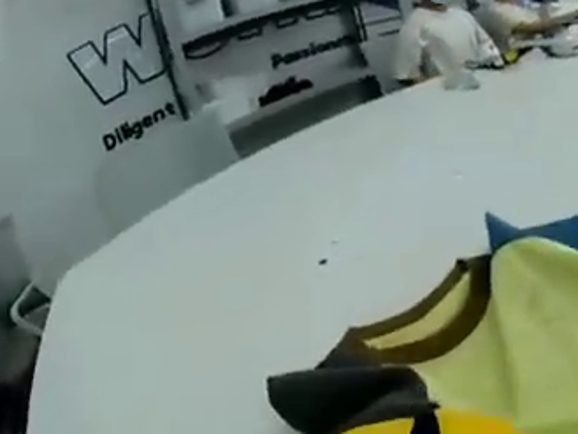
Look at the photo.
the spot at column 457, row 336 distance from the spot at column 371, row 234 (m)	0.192
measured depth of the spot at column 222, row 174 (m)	0.911
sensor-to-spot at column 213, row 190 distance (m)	0.817
